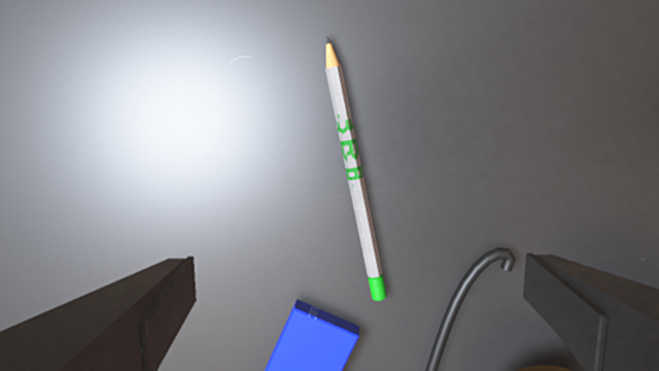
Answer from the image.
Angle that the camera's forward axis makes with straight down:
13°
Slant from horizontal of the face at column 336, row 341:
0°
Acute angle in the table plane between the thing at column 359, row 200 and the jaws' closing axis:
78°
